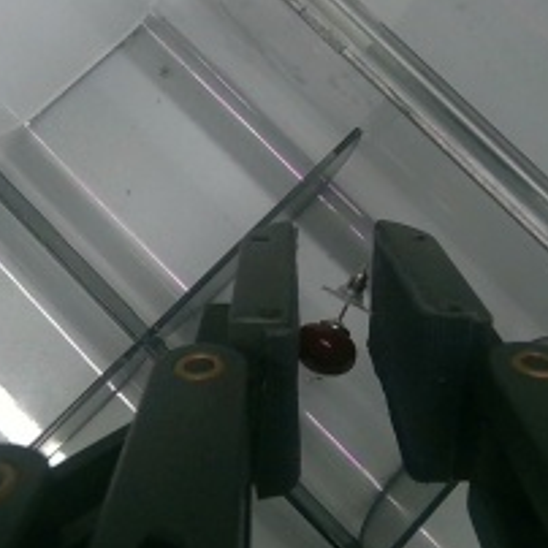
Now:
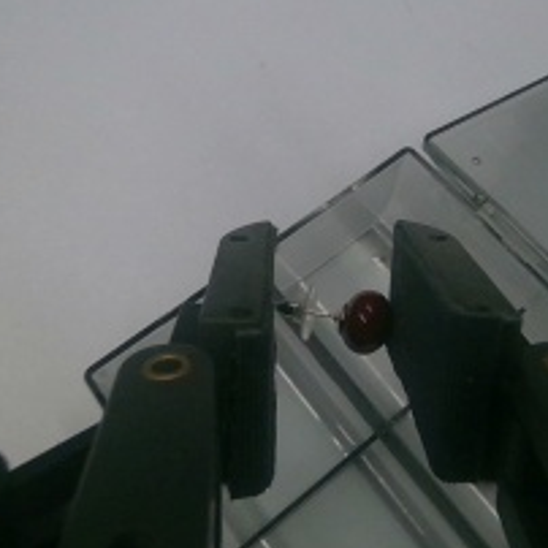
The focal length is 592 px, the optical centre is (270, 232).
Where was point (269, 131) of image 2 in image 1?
out of view
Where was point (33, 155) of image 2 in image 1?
out of view
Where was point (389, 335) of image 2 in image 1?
on the gripper
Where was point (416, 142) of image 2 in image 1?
out of view
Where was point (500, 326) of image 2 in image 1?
on the gripper
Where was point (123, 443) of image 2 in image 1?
on the gripper
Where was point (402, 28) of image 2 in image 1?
out of view
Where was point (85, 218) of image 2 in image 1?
out of view
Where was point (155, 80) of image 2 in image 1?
out of view
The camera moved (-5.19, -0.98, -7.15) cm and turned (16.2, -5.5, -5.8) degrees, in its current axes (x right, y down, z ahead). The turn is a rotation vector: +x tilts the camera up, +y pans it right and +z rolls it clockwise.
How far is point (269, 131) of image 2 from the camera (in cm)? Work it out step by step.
Same point in image 1: out of view, so can't triangulate
Depth ≈ 25.1 cm
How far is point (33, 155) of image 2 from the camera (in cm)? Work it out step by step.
Same point in image 1: out of view, so can't triangulate
Depth ≈ 24.8 cm
